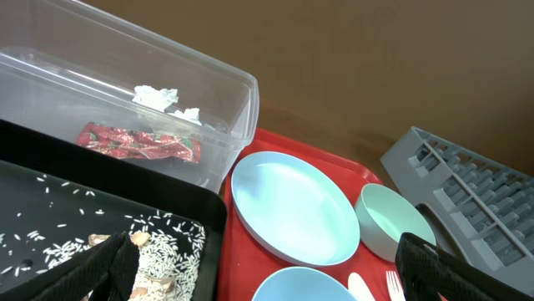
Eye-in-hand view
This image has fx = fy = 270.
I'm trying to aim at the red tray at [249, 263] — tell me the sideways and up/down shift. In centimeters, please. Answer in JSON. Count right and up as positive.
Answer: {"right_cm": -1.8, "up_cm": -15.2}
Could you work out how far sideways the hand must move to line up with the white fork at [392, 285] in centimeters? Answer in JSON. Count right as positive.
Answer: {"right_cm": 15.3}
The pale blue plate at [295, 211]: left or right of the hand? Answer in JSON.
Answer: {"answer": "right"}
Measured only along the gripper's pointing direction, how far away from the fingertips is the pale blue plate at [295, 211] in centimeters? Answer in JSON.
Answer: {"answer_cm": 22.0}
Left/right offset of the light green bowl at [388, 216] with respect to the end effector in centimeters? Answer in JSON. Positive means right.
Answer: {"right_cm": 19.4}
